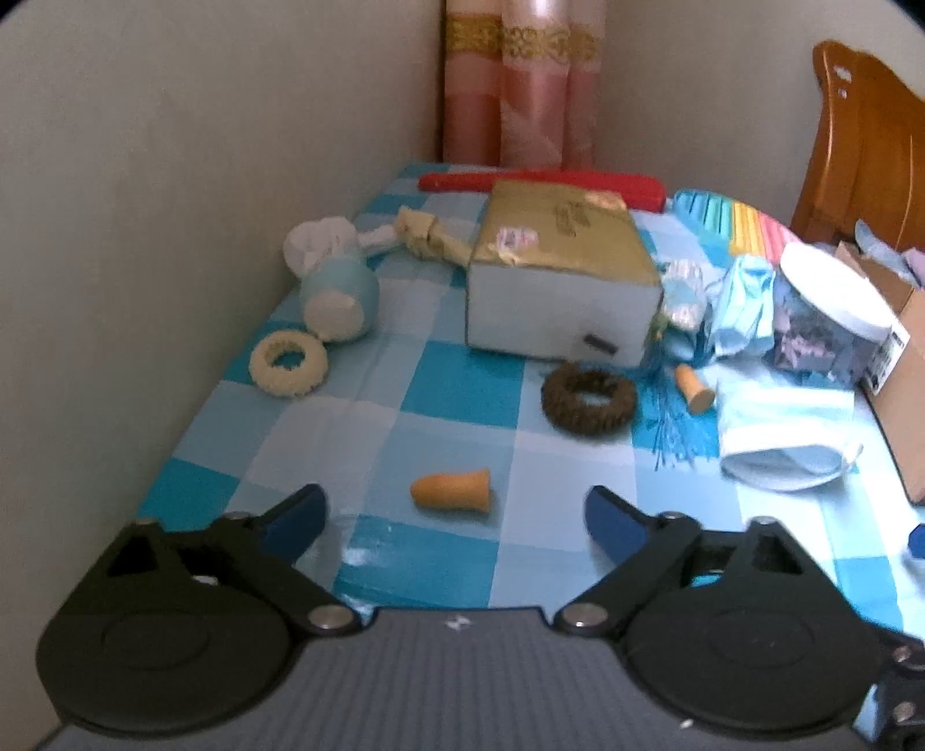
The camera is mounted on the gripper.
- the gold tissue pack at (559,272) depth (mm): 192
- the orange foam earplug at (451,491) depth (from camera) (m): 0.161
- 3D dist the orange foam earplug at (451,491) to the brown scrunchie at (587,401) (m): 0.088
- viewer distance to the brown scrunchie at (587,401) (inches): 8.2
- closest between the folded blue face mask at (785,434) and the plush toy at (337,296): folded blue face mask
